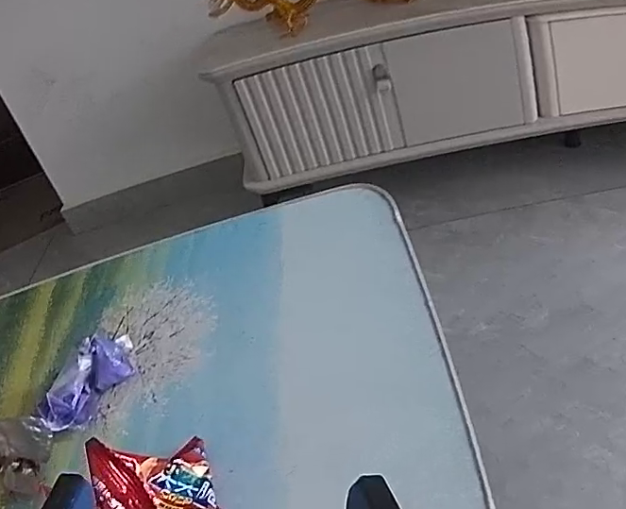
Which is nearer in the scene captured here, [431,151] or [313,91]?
[313,91]

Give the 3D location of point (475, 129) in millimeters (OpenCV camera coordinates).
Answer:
(339, -262, 1157)

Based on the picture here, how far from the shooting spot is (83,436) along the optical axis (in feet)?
1.049

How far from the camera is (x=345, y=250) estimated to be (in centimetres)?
39.5

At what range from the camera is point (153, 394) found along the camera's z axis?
33.4cm

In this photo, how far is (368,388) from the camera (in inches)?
11.68

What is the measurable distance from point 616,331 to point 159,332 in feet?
2.503

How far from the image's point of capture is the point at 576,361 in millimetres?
826

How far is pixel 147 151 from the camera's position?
4.852ft

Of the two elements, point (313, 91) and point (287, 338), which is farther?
point (313, 91)

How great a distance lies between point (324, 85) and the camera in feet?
3.570

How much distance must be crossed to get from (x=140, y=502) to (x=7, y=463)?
13.2cm

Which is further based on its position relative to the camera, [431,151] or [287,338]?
[431,151]

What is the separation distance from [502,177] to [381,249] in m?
0.972

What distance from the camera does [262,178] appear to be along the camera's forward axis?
1.213 m

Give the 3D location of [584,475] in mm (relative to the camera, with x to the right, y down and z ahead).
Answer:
(374, 275, 676)

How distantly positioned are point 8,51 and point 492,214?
48.07 inches

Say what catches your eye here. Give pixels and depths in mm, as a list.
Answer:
- big red snack bag (163,505): 223 mm
- table (325,345): 330 mm
